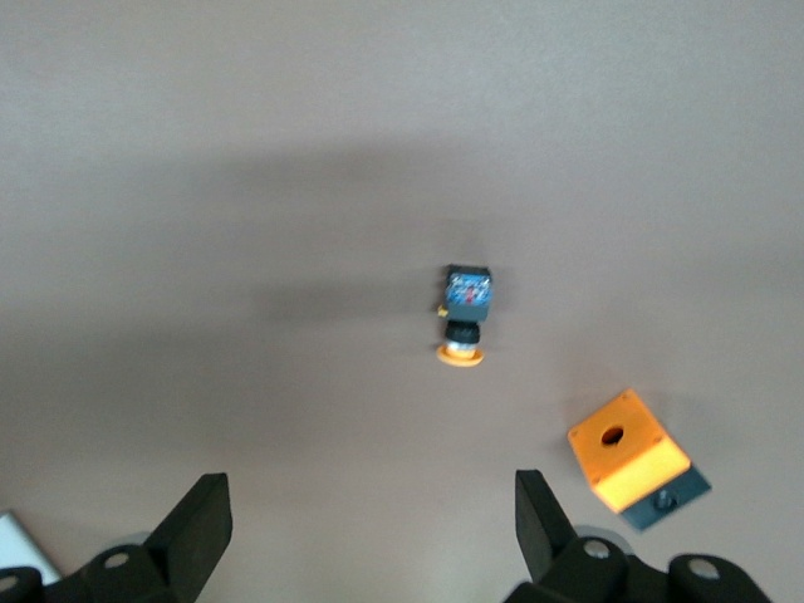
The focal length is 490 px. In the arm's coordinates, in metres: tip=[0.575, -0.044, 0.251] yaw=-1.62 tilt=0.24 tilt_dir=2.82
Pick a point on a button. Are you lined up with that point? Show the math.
Button: at (464, 315)
Spot straight below the gripper: (408, 271)
Offset right in the image: about 0.045 m
Offset up in the image: about -0.029 m
Image right, in the arm's axes = (cos(yaw), sin(yaw)) = (cos(-1.62), sin(-1.62)) = (-0.049, -0.999)
Image up, in the arm's axes = (-sin(yaw), cos(yaw)) = (0.999, -0.049)
Move = offset right * image right + offset up * image up = 0.045 * (-0.049, -0.999) + (-0.029) * (0.999, -0.049) = (-0.031, -0.044) m
Goal = tip + move = (0.575, -0.044) + (-0.031, -0.044) = (0.544, -0.088) m
Length of the move = sqrt((-0.031)^2 + (-0.044)^2) = 0.054 m
Lined up (within 0.02 m)? 0.054 >= 0.02, so no
